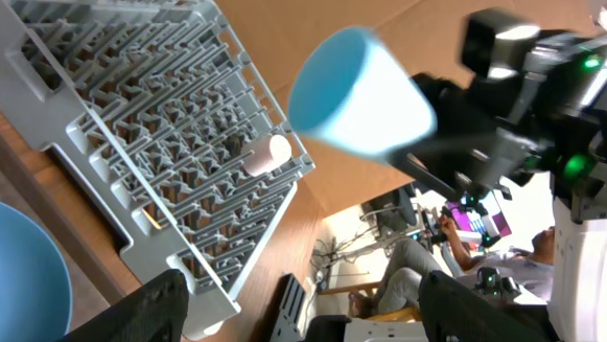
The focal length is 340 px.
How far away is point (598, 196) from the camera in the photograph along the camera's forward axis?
0.943 feet

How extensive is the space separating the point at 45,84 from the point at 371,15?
2.200 ft

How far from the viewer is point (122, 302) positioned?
0.07 m

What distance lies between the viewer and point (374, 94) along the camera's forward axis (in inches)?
7.66

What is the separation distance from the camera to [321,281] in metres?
2.85

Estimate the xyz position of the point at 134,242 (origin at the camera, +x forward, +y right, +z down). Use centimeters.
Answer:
(41.8, -20.8, 8.7)

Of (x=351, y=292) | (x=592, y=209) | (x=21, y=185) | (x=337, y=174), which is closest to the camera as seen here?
(x=592, y=209)

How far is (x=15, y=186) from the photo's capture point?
0.36m

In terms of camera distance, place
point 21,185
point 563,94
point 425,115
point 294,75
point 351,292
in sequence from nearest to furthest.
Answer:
point 425,115 → point 563,94 → point 21,185 → point 294,75 → point 351,292

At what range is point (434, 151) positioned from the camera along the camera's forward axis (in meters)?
0.24

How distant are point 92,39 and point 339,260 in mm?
2805

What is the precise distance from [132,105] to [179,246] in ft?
0.72

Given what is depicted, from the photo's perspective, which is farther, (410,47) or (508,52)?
(410,47)

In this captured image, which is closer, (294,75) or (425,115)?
(425,115)

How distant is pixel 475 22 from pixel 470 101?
5.7cm

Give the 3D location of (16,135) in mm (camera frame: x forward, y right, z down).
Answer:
(385, -327, -40)

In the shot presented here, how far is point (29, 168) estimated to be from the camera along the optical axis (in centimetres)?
38.2

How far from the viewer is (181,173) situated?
582 millimetres

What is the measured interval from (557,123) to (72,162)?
1.636ft

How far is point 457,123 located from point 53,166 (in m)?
0.44

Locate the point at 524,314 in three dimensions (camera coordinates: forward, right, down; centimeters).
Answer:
(42.4, 28.1, 18.1)

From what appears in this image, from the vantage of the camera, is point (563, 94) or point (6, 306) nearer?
point (563, 94)

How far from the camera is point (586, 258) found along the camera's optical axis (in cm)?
33.0
